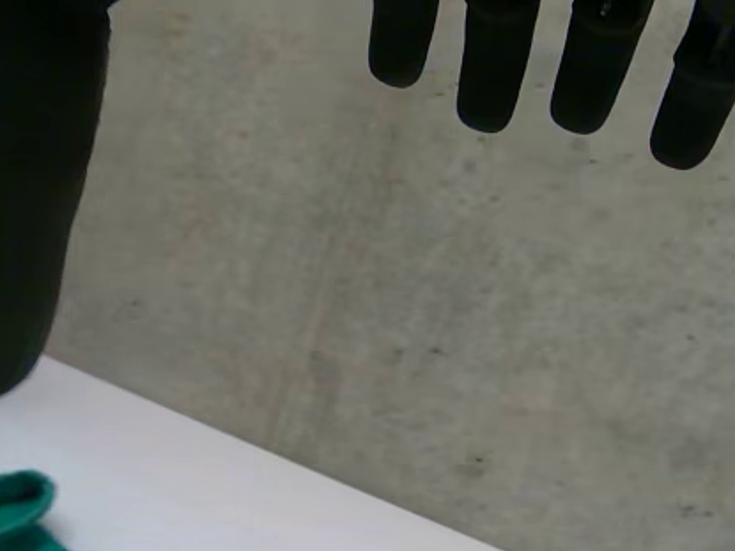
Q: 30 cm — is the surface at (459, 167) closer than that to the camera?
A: No.
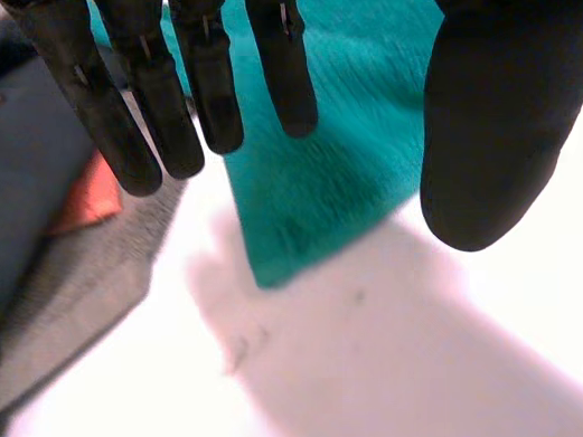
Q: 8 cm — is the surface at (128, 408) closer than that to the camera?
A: No.
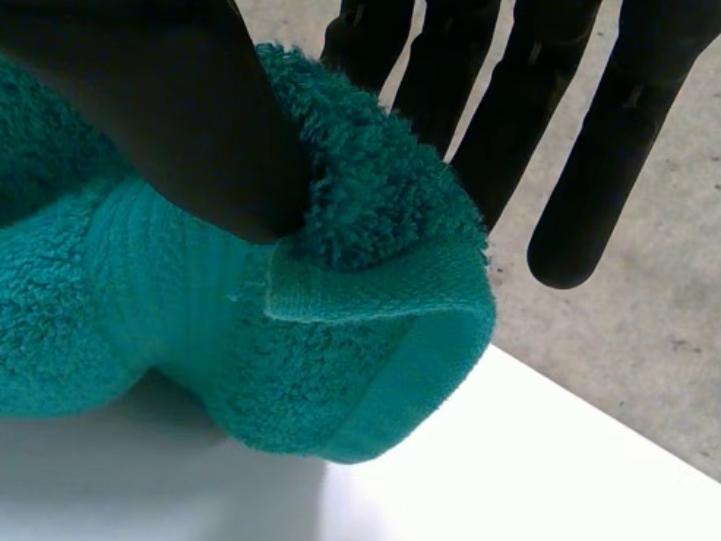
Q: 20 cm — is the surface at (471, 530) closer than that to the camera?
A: No.
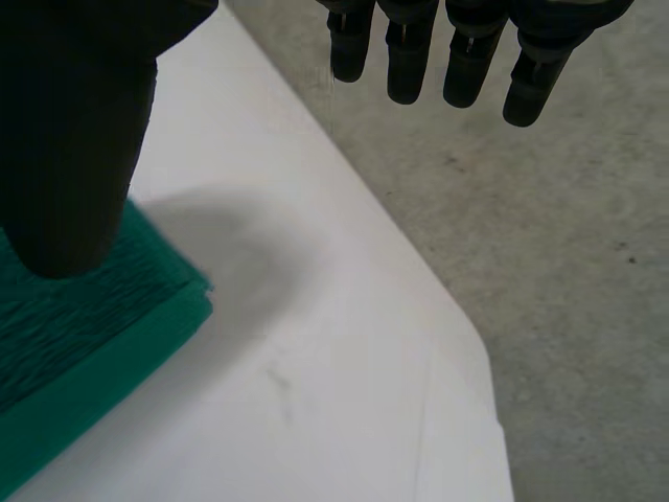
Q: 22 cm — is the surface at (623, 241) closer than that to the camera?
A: No.
